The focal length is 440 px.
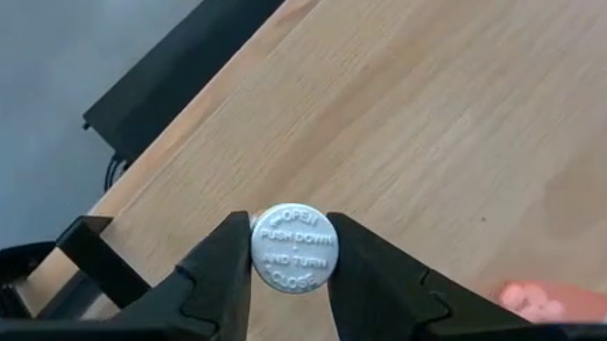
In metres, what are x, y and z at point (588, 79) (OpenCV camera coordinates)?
(0.114, -0.037, 0.189)

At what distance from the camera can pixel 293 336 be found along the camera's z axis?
167 millimetres

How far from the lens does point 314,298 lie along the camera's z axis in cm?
16.9

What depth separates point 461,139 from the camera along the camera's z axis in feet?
0.60

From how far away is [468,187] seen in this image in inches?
7.08

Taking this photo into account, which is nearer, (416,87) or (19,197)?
(416,87)

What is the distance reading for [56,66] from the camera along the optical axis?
113.0 cm

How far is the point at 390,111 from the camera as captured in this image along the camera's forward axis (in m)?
0.18

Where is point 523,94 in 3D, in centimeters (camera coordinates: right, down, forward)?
(8.7, -3.1, 18.6)

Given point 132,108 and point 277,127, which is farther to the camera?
point 132,108

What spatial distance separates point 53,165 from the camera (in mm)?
1102

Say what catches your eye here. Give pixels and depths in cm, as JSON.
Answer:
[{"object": "white-capped bottle", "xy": [292, 248], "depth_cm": 9.1}]

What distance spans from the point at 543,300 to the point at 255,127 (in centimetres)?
12.6

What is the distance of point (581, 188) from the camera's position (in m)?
0.18

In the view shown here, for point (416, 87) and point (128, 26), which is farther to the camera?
point (128, 26)

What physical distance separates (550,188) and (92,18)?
126.1 cm

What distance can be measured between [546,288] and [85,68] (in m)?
1.22
